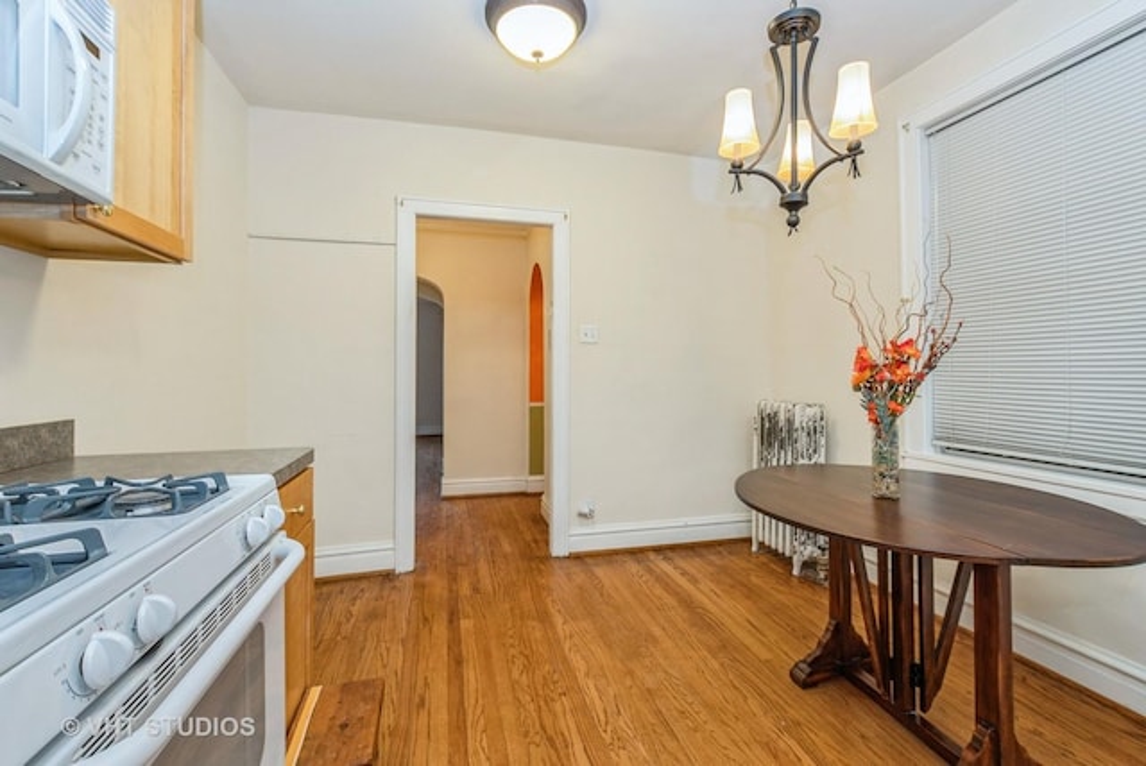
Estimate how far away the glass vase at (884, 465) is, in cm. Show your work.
Edge pixels: (886, 422), (888, 499)
True span ≈ 24.4 cm
Span in pixels = √((888 - 886)² + (499 - 422)²) = 77 px
Focal length ≈ 500 px
Distance = focal length × true span / span in pixels = 500 × 24.4 / 77 = 158.4 cm
